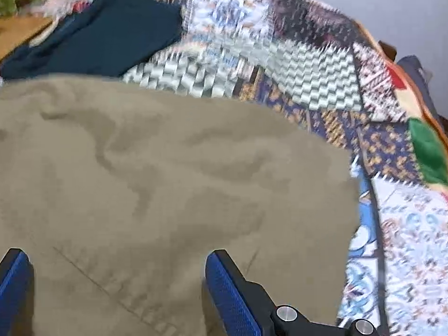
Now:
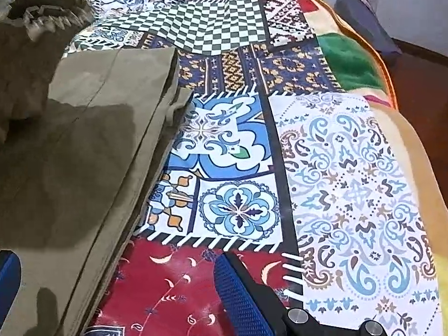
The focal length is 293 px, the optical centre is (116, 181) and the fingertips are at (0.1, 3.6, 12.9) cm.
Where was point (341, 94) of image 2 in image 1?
[427, 191]
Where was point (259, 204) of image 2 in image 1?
[362, 286]
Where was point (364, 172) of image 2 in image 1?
[439, 272]
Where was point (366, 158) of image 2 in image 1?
[443, 260]
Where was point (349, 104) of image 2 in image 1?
[436, 205]
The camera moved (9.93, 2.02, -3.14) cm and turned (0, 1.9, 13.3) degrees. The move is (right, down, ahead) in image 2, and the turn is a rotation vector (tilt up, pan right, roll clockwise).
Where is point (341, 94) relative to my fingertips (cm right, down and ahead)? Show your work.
In image 1: (427, 191)
Lens distortion: too large to triangulate
Estimated depth ≈ 21.3 cm
Right of the camera ≈ 21.9 cm
Down from the camera ≈ -8.4 cm
Offset = (right, down, depth) - fingertips = (21.9, -8.4, 21.3) - (0.1, 3.6, 12.9) = (21.8, -12.0, 8.4) cm
Between the fingers? no
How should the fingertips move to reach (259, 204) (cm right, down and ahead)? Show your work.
In image 1: (362, 286)
Lens distortion: too large to triangulate
Estimated depth ≈ 19.8 cm
Right of the camera ≈ 10.6 cm
Down from the camera ≈ 1.7 cm
Offset = (right, down, depth) - fingertips = (10.6, 1.7, 19.8) - (0.1, 3.6, 12.9) = (10.5, -1.9, 6.9) cm
Between the fingers? no
